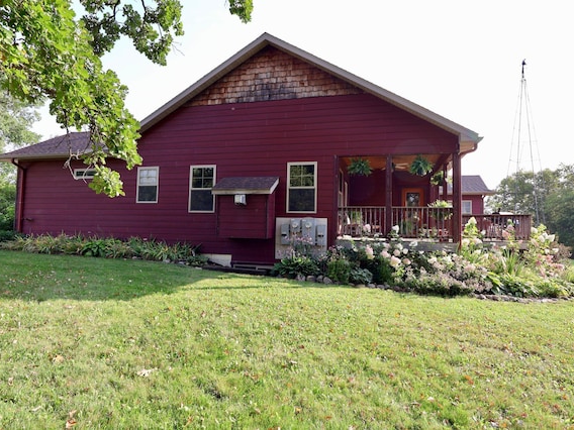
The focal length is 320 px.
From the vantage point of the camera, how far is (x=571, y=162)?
3459 centimetres

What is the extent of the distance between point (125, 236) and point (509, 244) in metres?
11.6

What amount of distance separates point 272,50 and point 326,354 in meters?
9.01

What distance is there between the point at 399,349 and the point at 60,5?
15.3 ft

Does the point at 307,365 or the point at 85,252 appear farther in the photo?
the point at 85,252

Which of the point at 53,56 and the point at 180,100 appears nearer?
the point at 53,56

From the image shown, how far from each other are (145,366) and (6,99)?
31.3m

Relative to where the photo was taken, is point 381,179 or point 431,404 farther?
point 381,179

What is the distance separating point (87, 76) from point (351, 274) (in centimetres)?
598

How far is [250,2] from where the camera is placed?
677 cm

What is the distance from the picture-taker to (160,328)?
3.80 m

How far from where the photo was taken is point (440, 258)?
751 cm

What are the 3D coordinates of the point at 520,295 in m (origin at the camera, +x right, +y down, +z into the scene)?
(4.81, 1.65, 6.47)

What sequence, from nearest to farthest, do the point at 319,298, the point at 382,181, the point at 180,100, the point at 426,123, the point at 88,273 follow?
the point at 319,298
the point at 88,273
the point at 426,123
the point at 180,100
the point at 382,181

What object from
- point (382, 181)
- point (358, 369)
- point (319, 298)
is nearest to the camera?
point (358, 369)

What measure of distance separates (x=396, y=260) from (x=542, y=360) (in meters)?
3.90

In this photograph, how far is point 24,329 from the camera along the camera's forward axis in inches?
142

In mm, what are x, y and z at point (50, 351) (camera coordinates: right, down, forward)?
(-2249, 1302, 3161)

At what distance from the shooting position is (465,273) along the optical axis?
6.87 metres

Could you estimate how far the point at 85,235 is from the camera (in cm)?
1092

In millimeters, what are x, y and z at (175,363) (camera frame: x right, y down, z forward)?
(-1031, 1382, 3041)

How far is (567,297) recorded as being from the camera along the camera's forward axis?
6610 mm

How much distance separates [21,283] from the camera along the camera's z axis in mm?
5507
